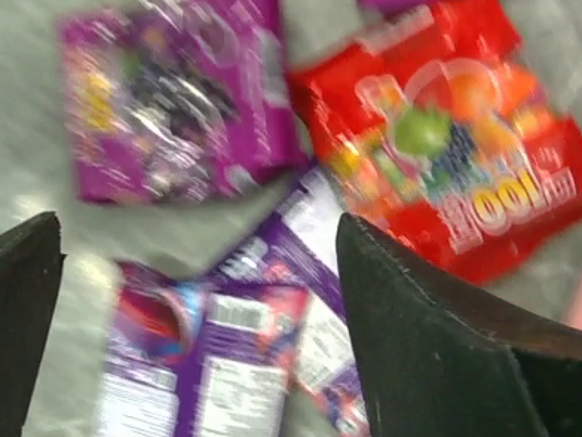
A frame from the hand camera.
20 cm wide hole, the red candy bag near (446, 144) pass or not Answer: yes
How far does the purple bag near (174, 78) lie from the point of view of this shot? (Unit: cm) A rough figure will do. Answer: around 39 cm
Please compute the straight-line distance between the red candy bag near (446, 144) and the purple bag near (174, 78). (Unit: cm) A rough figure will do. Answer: around 18 cm
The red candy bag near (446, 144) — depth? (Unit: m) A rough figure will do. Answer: around 0.36 m
